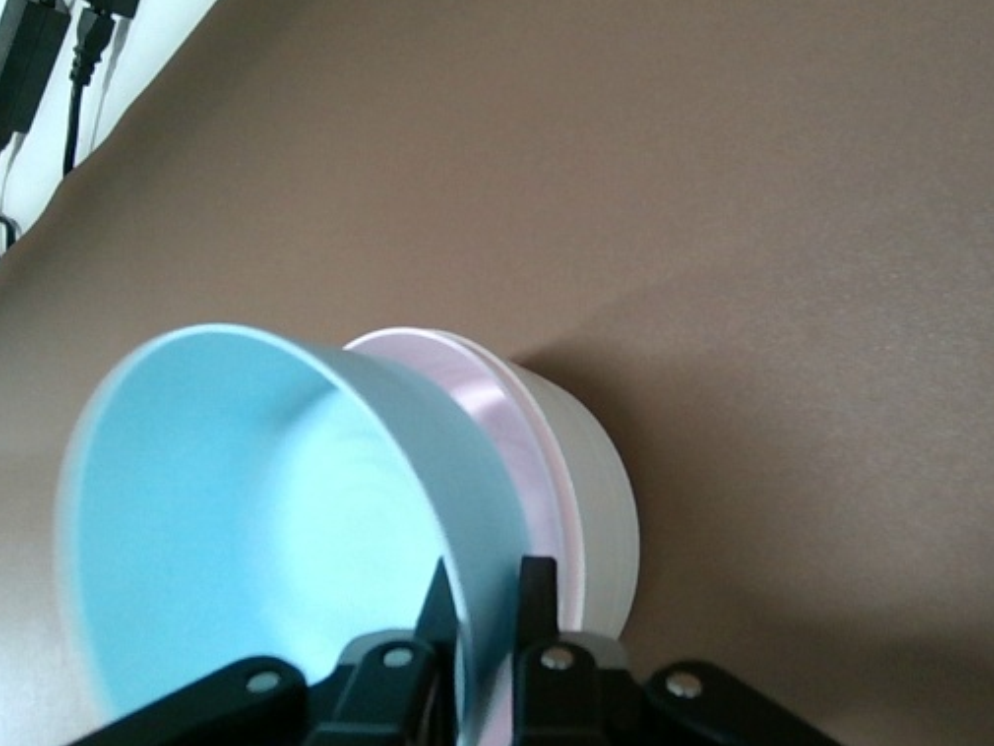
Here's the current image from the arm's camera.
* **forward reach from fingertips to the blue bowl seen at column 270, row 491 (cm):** 2.1
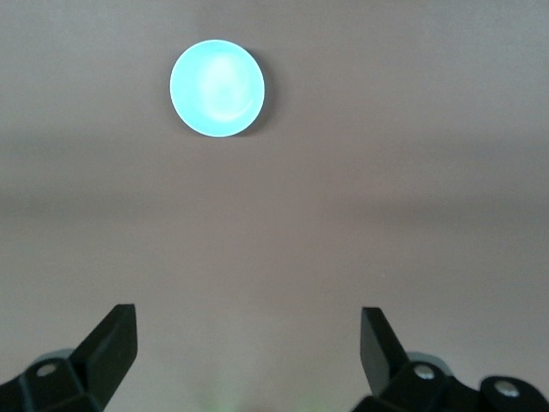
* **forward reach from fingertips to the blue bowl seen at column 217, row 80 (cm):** 37.6
